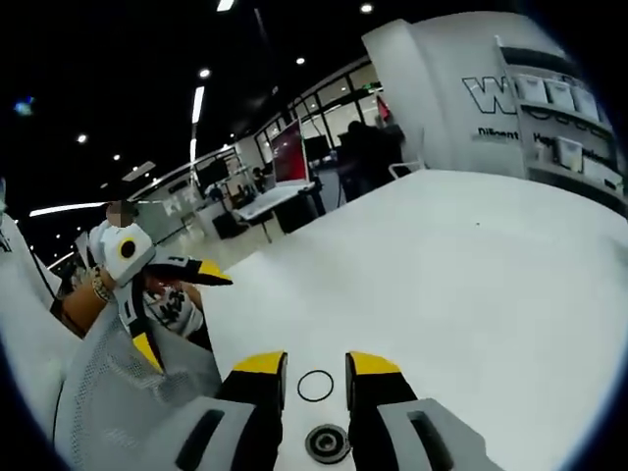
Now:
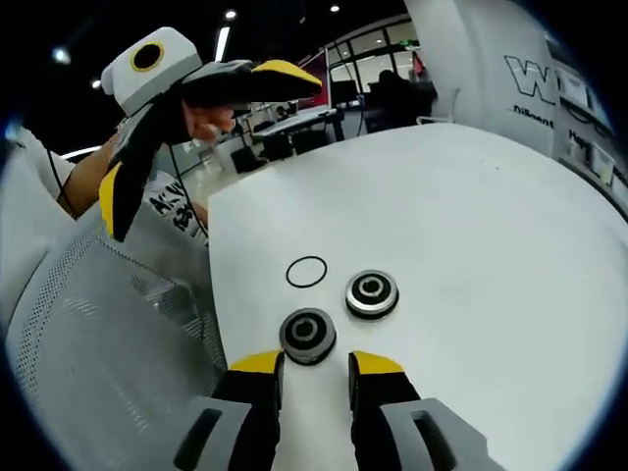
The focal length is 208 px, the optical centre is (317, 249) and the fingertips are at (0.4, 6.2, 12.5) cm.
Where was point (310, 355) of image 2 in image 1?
[333, 460]
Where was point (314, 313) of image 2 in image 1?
[331, 429]
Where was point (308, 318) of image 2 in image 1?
[328, 433]
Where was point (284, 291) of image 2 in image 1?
[299, 406]
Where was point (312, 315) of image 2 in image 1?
[329, 430]
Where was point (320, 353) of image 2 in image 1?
[339, 458]
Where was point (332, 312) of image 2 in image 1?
[344, 424]
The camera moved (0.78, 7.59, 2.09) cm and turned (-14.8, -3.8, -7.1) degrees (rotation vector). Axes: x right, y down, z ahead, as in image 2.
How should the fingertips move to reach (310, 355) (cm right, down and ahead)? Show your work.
In image 1: (333, 460)
Lens distortion: too large to triangulate
Estimated depth ≈ 13.0 cm
Right of the camera ≈ -0.4 cm
Down from the camera ≈ 7.3 cm
Offset = (right, down, depth) − fingertips = (-0.4, 7.3, 13.0) − (0.4, 6.2, 12.5) = (-0.8, 1.1, 0.5) cm
Is that point where the fingertips would close? maybe
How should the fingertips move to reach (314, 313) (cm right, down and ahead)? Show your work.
In image 1: (331, 429)
Lens distortion: too large to triangulate
Estimated depth ≈ 15.4 cm
Right of the camera ≈ -0.2 cm
Down from the camera ≈ 4.9 cm
Offset = (right, down, depth) − fingertips = (-0.2, 4.9, 15.4) − (0.4, 6.2, 12.5) = (-0.6, -1.3, 2.9) cm
Is that point where the fingertips would close? no
